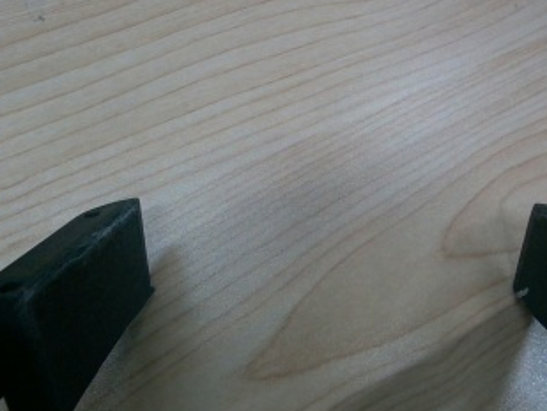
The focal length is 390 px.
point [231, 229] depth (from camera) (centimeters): 10.4
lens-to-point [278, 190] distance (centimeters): 10.8
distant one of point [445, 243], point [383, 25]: point [383, 25]
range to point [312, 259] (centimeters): 9.9
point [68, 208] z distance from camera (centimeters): 10.9
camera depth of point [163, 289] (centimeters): 9.8
